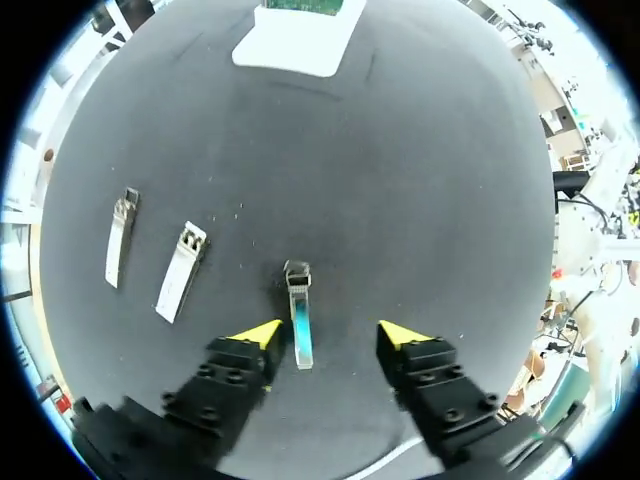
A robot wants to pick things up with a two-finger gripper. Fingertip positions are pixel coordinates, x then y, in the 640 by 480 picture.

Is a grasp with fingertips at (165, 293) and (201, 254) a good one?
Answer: No

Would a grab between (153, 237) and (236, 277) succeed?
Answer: Yes

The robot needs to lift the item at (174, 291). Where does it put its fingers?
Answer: [[160, 258], [206, 292]]

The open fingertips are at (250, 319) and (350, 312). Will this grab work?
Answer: Yes

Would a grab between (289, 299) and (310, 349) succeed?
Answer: No

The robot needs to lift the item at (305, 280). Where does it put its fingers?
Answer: [[271, 322], [328, 320]]

